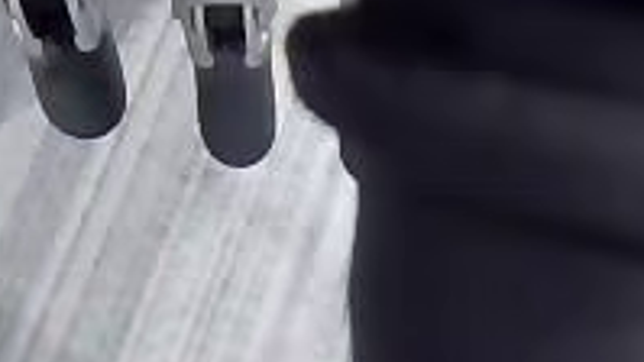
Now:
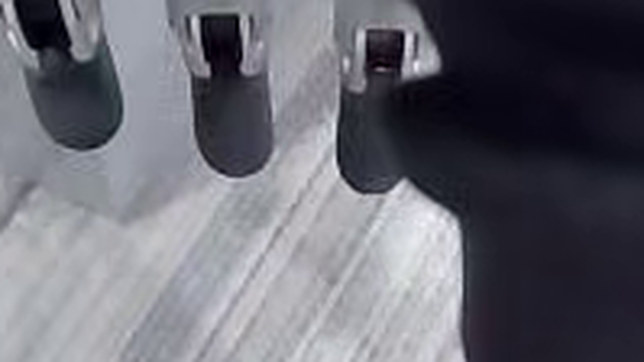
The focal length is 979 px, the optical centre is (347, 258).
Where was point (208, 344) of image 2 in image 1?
[66, 265]
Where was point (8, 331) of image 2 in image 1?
out of view
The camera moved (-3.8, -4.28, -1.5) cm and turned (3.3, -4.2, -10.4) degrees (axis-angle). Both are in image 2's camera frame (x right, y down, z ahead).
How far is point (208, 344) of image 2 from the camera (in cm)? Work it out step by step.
Same point in image 1: (66, 265)
Lens distortion: small
Corrected for the turn = (66, 265) rotated by (-3.3, 4.2, 10.4) degrees = (140, 277)
Disparity in x = 140 - 208 = -68 px
Pixels from centre = 140 - 347 = -207 px
Depth = (focal length * move right - pixels from centre * move ahead) / disparity = (979 * (-3.8) - (-207) * (-1.5)) / (-68) = (-3720.2 - 310.5) / (-68) = -4030.7 / (-68) = 59.3 cm
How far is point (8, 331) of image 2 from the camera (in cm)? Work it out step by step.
Same point in image 1: out of view, so can't triangulate
Depth: about 58.6 cm
